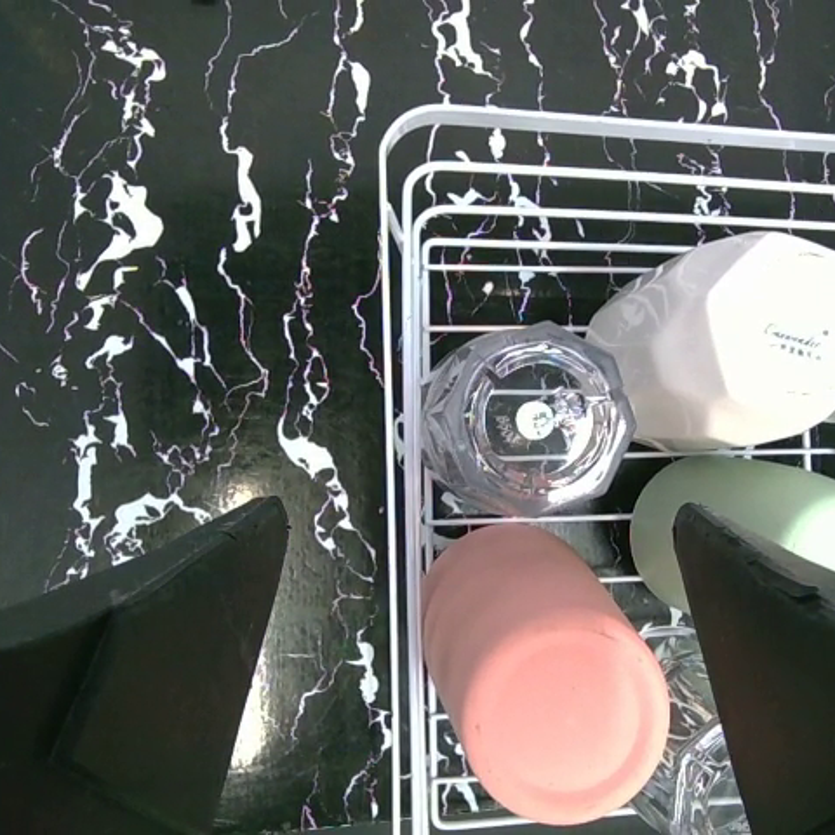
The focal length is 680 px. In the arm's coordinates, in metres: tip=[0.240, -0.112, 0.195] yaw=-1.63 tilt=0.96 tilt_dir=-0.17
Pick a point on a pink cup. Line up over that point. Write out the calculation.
Pink cup: pixel (552, 688)
Going straight down, the gripper lands at: (429, 496)
Error right in the image ≈ 0.026 m
Error up in the image ≈ -0.050 m
Image right, in the arm's axes = (cos(yaw), sin(yaw)) = (cos(-1.63), sin(-1.63)) = (-0.059, -0.998)
Image up, in the arm's axes = (-sin(yaw), cos(yaw)) = (0.998, -0.059)
Move = error right × image right + error up × image up = 0.026 × (-0.059, -0.998) + (-0.050) × (0.998, -0.059) = (-0.051, -0.023) m
Goal = tip + move = (0.240, -0.112) + (-0.051, -0.023) = (0.189, -0.135) m
Distance to move = √((-0.051)² + (-0.023)²) = 0.056 m
Lined up to begin with (within 0.02 m)? 0.056 ≥ 0.02, so no
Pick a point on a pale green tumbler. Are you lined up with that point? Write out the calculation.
Pale green tumbler: pixel (811, 514)
Going straight down, the gripper lands at: (429, 496)
Error right in the image ≈ 0.118 m
Error up in the image ≈ -0.002 m
Image right, in the arm's axes = (cos(yaw), sin(yaw)) = (cos(-1.63), sin(-1.63)) = (-0.059, -0.998)
Image up, in the arm's axes = (-sin(yaw), cos(yaw)) = (0.998, -0.059)
Move = error right × image right + error up × image up = 0.118 × (-0.059, -0.998) + (-0.002) × (0.998, -0.059) = (-0.009, -0.118) m
Goal = tip + move = (0.240, -0.112) + (-0.009, -0.118) = (0.231, -0.230) m
Distance to move = √((-0.009)² + (-0.118)²) = 0.118 m
Lined up (within 0.02 m)? 0.118 ≥ 0.02, so no
